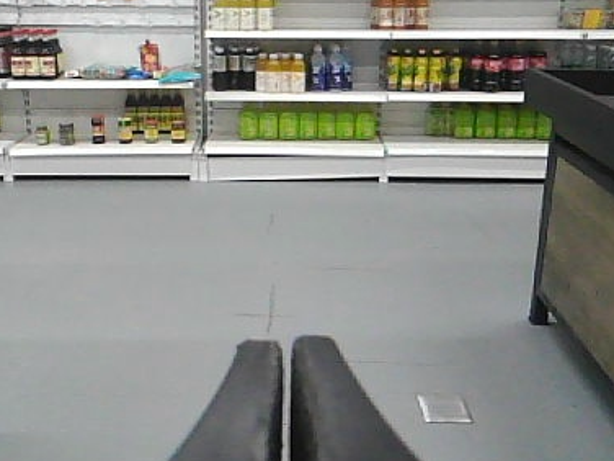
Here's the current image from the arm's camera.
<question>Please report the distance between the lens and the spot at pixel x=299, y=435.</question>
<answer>10.6cm.</answer>
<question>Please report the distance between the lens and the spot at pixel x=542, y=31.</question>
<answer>390.8cm.</answer>
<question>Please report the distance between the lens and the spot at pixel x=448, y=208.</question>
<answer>355.5cm.</answer>
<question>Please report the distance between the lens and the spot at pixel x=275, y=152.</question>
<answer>388.1cm.</answer>
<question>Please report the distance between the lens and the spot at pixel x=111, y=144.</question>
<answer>394.2cm.</answer>
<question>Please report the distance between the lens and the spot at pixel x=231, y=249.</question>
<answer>302.5cm.</answer>
